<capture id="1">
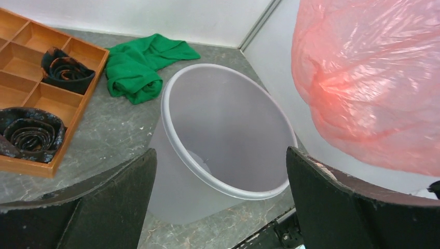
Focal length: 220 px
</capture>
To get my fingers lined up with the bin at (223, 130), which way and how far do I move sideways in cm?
From here, 0.3 cm right.
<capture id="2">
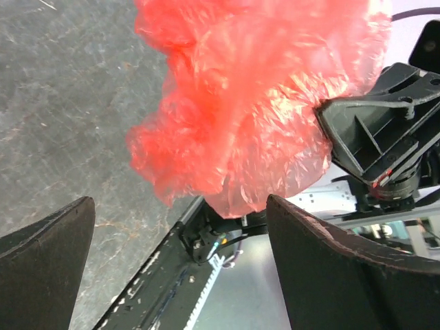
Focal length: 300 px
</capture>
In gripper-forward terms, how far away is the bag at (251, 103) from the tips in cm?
Around 6.4 cm to go.
